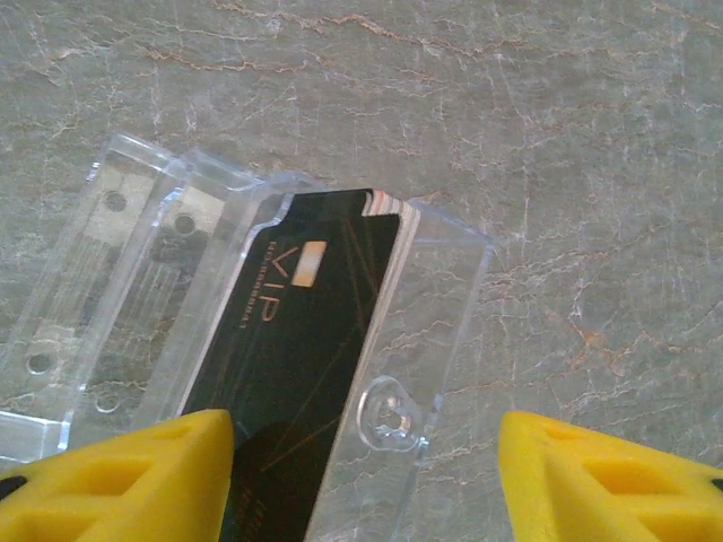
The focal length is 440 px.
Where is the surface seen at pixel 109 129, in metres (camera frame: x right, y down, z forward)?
(-0.094, -0.051, 0.160)

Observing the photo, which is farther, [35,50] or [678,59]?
[678,59]

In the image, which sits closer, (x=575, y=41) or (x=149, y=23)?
(x=149, y=23)

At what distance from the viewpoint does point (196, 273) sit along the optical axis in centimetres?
17.3

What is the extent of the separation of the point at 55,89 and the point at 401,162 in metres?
0.139

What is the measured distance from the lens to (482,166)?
0.231 meters

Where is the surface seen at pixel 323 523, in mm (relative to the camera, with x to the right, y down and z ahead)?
(-19, 114, 196)

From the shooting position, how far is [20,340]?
0.150 m

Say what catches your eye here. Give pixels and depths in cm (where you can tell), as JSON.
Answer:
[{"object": "black plastic card", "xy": [296, 361], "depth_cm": 9.5}, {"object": "clear plastic stand", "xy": [446, 306]}]

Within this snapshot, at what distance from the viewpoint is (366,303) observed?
0.087m

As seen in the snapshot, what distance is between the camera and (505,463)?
0.298ft

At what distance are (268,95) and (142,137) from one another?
0.053m

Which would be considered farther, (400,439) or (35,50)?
(400,439)

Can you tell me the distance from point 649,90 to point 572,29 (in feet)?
0.247

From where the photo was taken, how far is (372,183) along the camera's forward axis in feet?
0.671

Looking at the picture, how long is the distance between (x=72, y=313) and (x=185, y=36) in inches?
4.45

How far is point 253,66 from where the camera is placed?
182 mm

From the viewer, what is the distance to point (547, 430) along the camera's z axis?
80 mm
